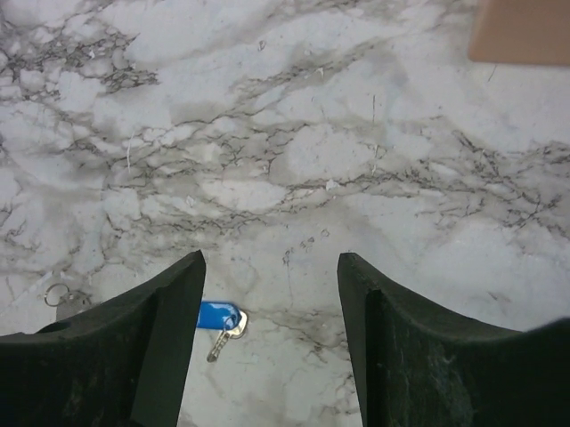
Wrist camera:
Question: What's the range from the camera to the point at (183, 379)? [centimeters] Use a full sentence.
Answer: The depth of the point at (183, 379) is 11.7 cm.

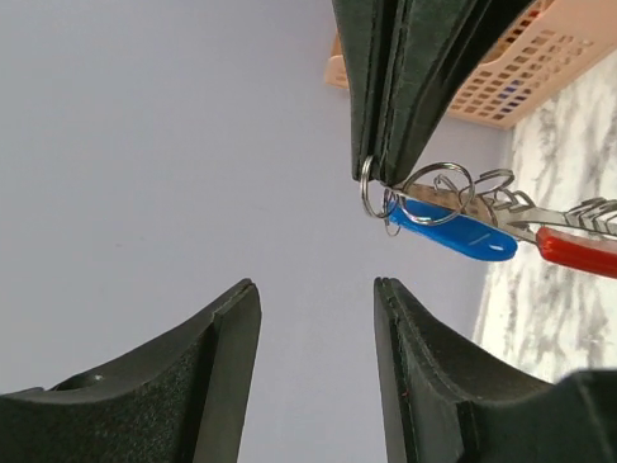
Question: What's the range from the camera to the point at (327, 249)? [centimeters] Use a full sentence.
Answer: The depth of the point at (327, 249) is 68.1 cm.

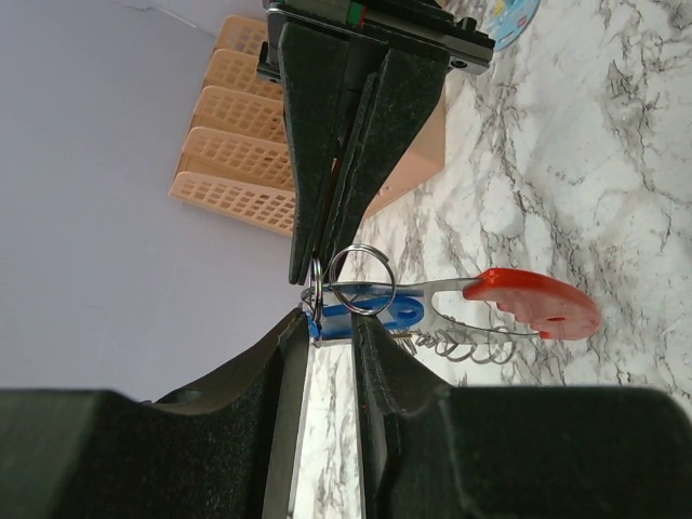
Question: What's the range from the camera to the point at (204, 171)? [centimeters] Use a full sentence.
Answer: The depth of the point at (204, 171) is 68.8 cm.

